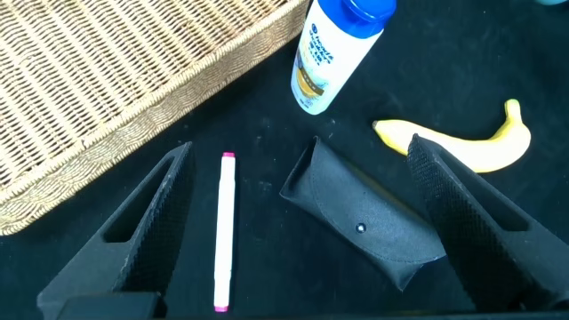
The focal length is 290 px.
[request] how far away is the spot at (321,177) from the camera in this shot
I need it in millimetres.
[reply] It's roughly 277 mm from the lens.
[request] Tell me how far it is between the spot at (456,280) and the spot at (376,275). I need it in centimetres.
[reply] Roughly 8.9 cm in a straight line.
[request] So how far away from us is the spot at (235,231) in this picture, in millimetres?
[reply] Around 292 mm.
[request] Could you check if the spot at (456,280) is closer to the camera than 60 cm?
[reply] yes
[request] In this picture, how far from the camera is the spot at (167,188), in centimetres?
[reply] 9.4 cm, roughly.
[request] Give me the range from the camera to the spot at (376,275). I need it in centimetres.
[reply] The camera is 29.7 cm from the spot at (376,275).
